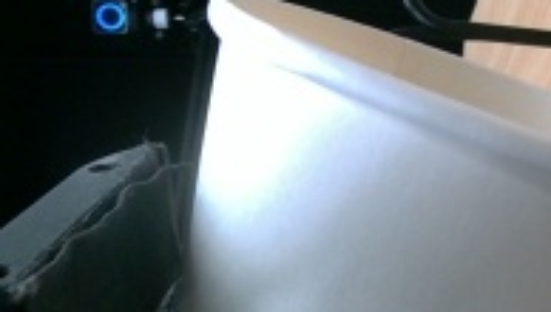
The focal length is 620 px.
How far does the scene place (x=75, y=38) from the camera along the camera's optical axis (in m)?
1.443

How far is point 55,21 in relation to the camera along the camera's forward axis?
143.8 centimetres

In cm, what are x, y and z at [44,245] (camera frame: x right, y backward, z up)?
(-2.4, -7.0, -0.9)

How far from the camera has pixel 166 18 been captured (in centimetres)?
140.6

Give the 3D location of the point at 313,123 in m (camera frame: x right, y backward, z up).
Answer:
(0.004, -0.057, 0.003)

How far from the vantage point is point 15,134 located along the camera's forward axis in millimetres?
1457

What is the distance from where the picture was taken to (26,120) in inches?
57.26

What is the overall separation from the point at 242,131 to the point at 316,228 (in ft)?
0.042

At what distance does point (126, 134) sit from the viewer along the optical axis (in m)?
1.481

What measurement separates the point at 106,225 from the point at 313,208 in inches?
1.12

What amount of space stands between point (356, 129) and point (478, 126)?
1.1 centimetres

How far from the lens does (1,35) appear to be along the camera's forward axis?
1436 millimetres

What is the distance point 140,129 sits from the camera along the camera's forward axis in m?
1.482

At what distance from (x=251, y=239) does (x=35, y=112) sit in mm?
1479

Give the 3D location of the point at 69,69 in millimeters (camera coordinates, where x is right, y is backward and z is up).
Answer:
(-438, -1449, 191)

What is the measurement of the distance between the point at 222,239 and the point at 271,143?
0.053ft

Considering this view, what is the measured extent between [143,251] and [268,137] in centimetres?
3.0

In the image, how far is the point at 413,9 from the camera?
217 millimetres
